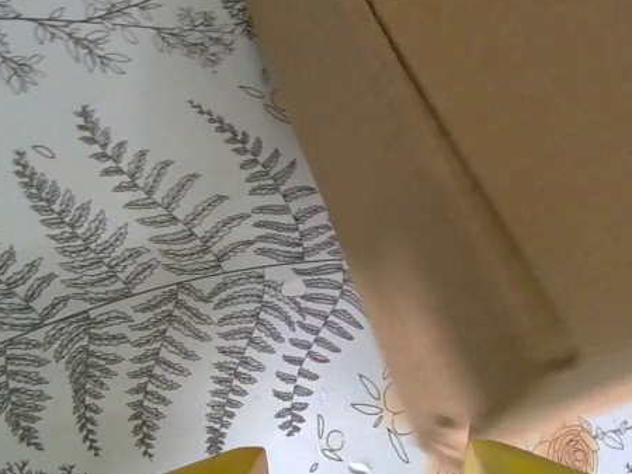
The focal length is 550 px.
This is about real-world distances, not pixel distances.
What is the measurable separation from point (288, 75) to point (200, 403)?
0.093 meters

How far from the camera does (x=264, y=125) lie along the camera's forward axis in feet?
0.556

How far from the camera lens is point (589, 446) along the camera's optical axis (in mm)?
195

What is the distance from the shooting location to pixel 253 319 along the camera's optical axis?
157mm

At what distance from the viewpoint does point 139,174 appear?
15.3cm

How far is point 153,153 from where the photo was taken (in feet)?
0.511

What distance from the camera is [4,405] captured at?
13.2cm

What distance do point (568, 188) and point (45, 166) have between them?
124 mm

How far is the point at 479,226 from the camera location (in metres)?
0.086

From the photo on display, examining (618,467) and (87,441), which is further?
(618,467)

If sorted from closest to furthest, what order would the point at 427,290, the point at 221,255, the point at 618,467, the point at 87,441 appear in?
1. the point at 427,290
2. the point at 87,441
3. the point at 221,255
4. the point at 618,467

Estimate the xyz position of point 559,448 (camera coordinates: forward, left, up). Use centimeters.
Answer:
(19.0, -9.0, -7.8)

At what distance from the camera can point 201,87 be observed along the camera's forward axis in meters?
0.164

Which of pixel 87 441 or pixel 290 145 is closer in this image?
pixel 87 441

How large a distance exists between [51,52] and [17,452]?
10.1 centimetres

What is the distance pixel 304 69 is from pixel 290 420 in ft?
0.317

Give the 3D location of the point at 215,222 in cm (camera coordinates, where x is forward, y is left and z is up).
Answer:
(15.9, 2.8, 0.4)

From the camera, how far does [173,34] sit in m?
0.164

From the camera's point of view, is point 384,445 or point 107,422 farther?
point 384,445

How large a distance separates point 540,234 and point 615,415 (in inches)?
6.31

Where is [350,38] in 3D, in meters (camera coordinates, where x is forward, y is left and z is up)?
(0.116, -0.007, 0.041)

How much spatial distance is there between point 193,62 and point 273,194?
0.044 metres

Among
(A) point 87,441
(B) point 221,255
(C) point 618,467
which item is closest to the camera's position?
(A) point 87,441
